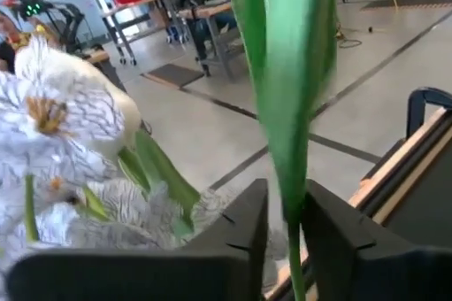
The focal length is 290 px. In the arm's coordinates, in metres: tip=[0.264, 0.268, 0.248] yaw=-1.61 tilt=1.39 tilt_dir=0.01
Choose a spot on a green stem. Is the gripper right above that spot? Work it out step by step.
Green stem: pixel (285, 115)
Going straight down, the gripper lands at: (287, 194)
Offset right in the image ≈ 0.007 m
Offset up in the image ≈ -0.008 m (as if seen from straight overhead; perspective puts the point's pixel above the landing spot)
Image right, in the arm's axes = (cos(yaw), sin(yaw)) = (cos(-1.61), sin(-1.61)) = (-0.039, -0.999)
Image up, in the arm's axes = (-sin(yaw), cos(yaw)) = (0.999, -0.039)
Move = offset right · image right + offset up · image up = 0.007 · (-0.039, -0.999) + (-0.008) · (0.999, -0.039) = (-0.008, -0.007) m
Goal = tip + move = (0.264, 0.268) + (-0.008, -0.007) = (0.256, 0.261) m
Distance to move = √((-0.008)² + (-0.007)²) = 0.011 m
Lined up (within 0.02 m)? 0.011 < 0.02, so yes
